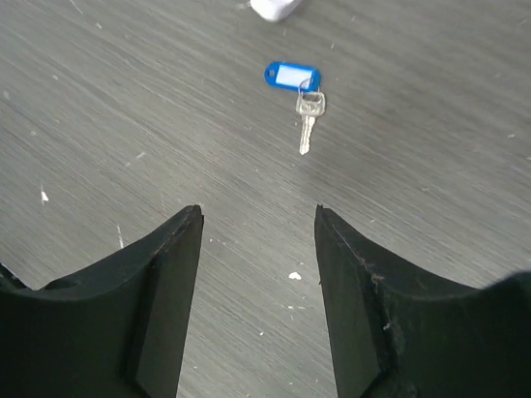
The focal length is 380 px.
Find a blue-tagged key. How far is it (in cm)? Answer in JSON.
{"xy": [285, 76], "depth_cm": 32.3}
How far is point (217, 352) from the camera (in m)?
0.35
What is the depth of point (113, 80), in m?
0.38
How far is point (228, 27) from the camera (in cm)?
33.9
